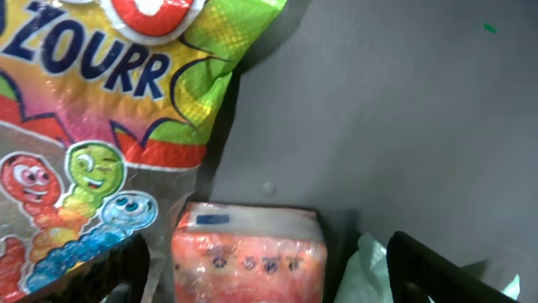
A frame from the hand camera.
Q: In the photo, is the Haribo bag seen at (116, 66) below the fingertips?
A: No.
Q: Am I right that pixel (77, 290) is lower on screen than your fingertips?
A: Yes.
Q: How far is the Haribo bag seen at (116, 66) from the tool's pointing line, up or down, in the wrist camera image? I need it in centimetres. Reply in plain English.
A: Offset is 6.1 centimetres up.
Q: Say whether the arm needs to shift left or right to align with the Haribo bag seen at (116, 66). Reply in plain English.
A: Left for the Haribo bag seen at (116, 66).
